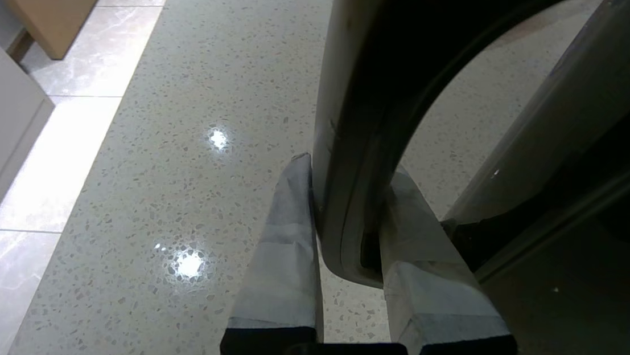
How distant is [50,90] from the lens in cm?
163.0

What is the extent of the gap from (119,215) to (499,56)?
13.88 inches

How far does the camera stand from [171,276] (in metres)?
0.240

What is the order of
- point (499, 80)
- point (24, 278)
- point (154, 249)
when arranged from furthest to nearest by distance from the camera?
point (24, 278) → point (499, 80) → point (154, 249)

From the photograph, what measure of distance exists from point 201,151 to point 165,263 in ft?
0.303

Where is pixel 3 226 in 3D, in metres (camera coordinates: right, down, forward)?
(-1.081, 0.170, 1.264)

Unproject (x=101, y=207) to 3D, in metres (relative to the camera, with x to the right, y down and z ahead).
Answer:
(-0.157, 0.022, 0.269)

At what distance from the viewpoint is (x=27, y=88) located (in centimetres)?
141.7

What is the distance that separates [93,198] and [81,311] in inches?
3.30

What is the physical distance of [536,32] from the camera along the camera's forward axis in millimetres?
369

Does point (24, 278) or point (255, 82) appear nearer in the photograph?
point (255, 82)

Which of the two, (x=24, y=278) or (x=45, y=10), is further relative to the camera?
(x=45, y=10)

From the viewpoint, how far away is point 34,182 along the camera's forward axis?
4.453 feet

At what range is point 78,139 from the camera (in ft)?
4.800

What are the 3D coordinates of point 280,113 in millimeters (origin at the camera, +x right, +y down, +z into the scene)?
(-29, -54, 316)

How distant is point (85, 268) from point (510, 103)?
34.9 cm

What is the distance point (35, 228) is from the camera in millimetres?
1255

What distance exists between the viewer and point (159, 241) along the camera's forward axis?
0.830 ft

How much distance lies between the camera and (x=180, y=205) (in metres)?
0.269

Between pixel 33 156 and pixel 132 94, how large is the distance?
1.430 m

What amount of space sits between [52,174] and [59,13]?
2.811 feet

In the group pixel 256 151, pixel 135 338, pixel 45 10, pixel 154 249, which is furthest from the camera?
pixel 45 10

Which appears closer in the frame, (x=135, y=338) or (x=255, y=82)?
(x=135, y=338)
